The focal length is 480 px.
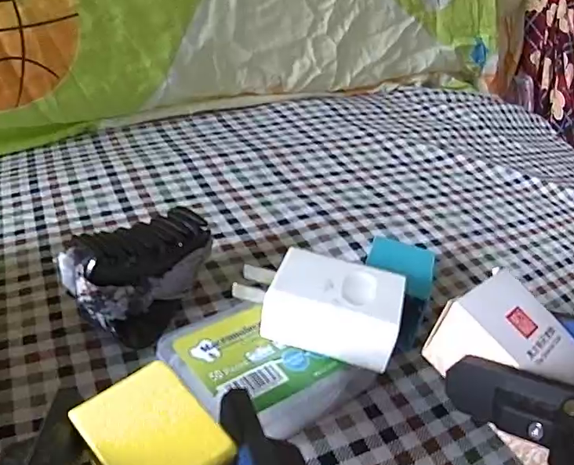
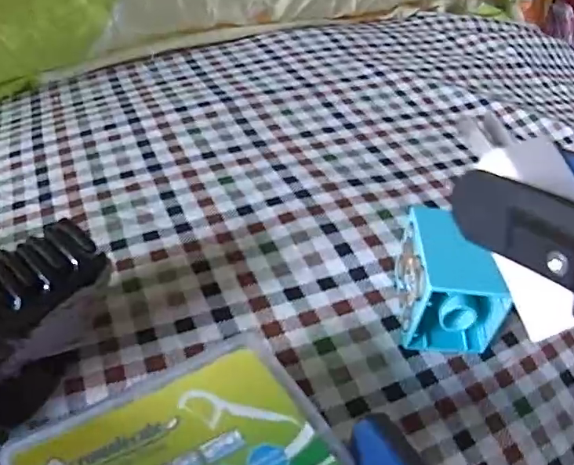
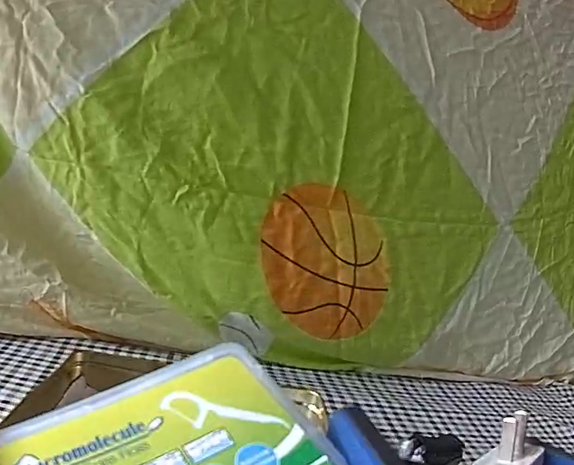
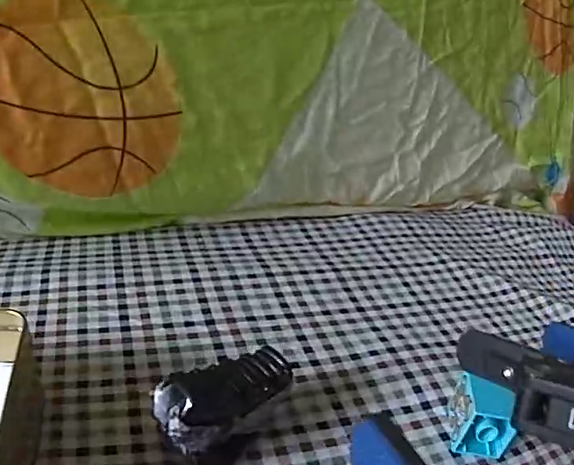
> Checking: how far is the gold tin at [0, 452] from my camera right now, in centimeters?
13.5 cm
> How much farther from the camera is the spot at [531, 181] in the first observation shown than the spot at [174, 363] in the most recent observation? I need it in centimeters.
12.1 cm
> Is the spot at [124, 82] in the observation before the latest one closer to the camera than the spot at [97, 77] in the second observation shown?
no
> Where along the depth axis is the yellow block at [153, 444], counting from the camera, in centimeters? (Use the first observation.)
8.6 cm
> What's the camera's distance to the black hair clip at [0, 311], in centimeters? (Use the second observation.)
11.1 cm
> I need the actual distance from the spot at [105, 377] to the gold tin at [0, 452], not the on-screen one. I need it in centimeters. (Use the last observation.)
10.9 cm
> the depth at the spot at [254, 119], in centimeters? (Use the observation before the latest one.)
45.5 cm
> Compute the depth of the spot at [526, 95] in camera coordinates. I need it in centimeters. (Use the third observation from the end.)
32.4 cm
